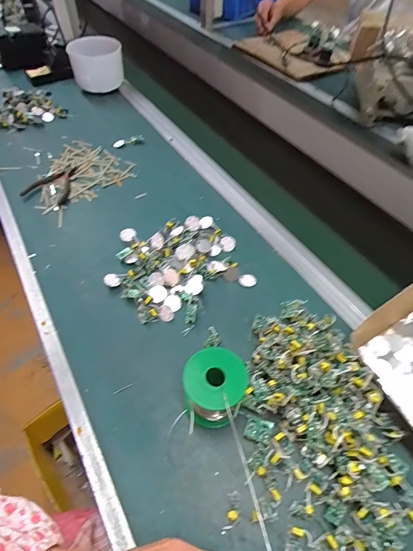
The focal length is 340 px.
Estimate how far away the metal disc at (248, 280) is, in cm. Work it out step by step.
Edge pixels: (238, 281), (257, 281)
True size across the line of sight ≈ 3.0 cm
Size in the image = 257 - 238 = 19 px
Depth = focal length * true size / size in the image = 340 * 3.0 / 19 = 53.7 cm
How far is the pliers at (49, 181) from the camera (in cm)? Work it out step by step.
Edge pixels: (19, 195), (75, 171)
True size across the line of sight ≈ 11.9 cm
Size in the image = sqrt((75 - 19)^2 + (195 - 171)^2) = 61 px
Depth = focal length * true size / size in the image = 340 * 11.9 / 61 = 66.3 cm
